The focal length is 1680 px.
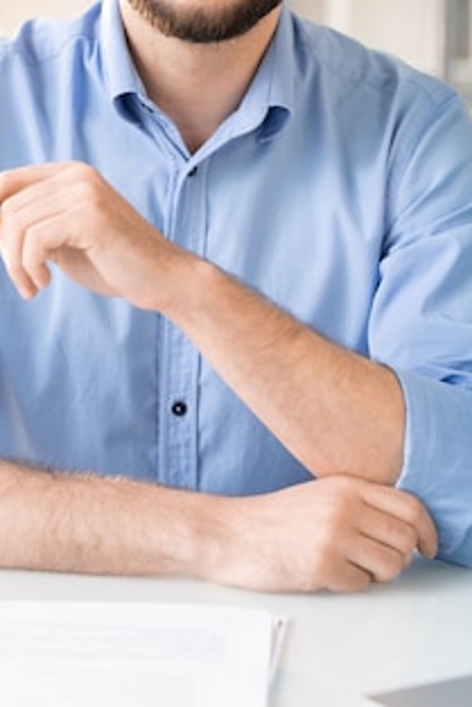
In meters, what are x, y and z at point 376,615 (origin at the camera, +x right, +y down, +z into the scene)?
(0.09, 0.17, 1.11)

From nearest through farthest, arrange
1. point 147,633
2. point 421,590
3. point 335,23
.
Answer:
1. point 147,633
2. point 421,590
3. point 335,23

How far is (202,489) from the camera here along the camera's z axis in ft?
5.22

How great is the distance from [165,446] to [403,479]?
0.33 meters

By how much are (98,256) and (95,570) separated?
0.27 meters

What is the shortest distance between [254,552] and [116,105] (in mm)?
603

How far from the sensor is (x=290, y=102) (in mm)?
1629

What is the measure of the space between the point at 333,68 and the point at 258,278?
243mm

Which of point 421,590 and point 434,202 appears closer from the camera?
point 421,590

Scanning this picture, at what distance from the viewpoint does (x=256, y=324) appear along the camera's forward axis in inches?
54.2

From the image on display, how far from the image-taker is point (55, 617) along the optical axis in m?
1.03

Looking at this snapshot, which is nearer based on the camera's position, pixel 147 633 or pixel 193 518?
pixel 147 633

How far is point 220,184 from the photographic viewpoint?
5.30ft

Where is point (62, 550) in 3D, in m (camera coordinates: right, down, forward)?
(-0.12, 0.14, 1.20)

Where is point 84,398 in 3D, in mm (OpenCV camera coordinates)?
(-142, 42, 1580)

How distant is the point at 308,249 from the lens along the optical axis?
1.61 meters

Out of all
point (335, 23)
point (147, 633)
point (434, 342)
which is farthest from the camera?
point (335, 23)

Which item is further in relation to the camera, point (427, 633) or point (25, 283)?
point (25, 283)

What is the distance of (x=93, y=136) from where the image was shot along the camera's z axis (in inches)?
64.1

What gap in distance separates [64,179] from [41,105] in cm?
32

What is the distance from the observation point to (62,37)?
166 cm

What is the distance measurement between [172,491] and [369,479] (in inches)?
7.1

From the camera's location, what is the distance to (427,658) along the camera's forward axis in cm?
101
